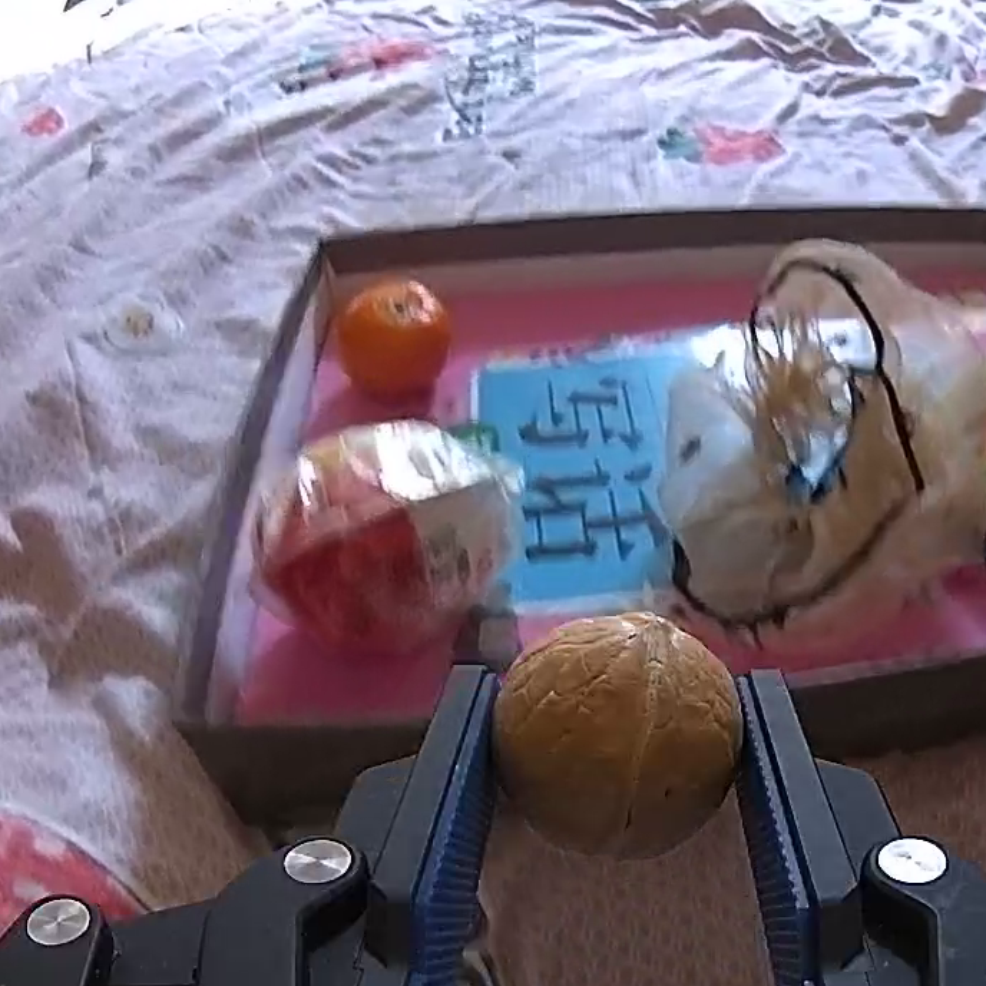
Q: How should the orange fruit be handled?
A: Gently, without squeezing hard.
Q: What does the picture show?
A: A gripper holds a walnut in front of a shallow box containing an orange fruit, a blue item with dark characters and some plastic-wrapped things, all on a patterned cloth.
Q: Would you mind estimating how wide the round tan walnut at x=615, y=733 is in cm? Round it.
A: Approximately 3 centimeters.
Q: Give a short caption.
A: A walnut held in a gripper by an open box of assorted items.
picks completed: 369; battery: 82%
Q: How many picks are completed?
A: 369 picks are completed.
